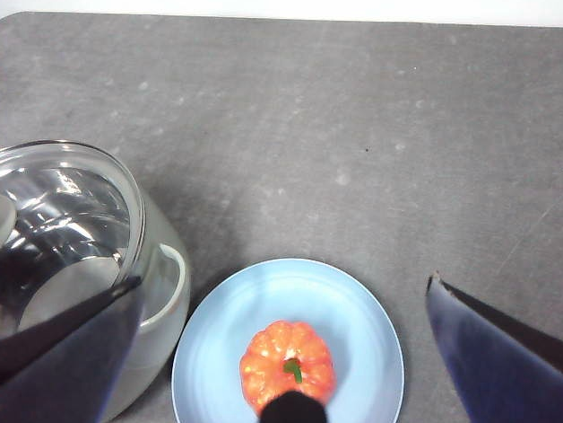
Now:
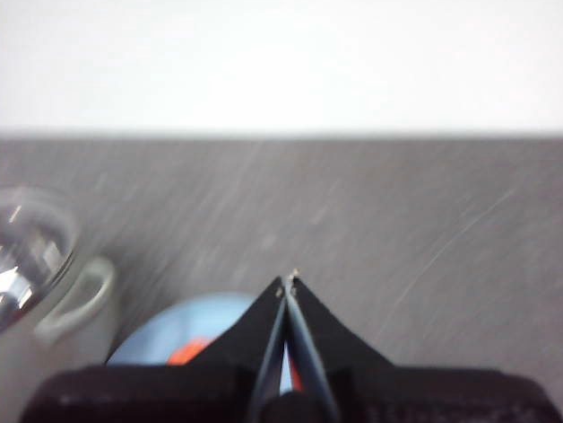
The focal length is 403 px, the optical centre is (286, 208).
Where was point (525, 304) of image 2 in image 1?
out of view
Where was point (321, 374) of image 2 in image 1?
on the gripper
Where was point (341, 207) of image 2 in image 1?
[431, 131]
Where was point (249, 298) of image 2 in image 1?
[326, 253]
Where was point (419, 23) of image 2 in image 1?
out of view
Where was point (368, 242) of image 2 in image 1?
[465, 185]
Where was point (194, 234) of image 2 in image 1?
[257, 163]
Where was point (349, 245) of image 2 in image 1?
[441, 188]
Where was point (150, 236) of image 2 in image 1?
[208, 163]
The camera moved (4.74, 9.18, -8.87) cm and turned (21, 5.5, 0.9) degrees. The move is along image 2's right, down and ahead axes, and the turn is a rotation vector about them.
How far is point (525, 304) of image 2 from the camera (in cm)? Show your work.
Same point in image 1: out of view, so can't triangulate
Estimated depth ≈ 43.0 cm
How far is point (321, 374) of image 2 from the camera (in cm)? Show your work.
Same point in image 1: it moves with the camera, so can't triangulate
Estimated depth ≈ 7.8 cm
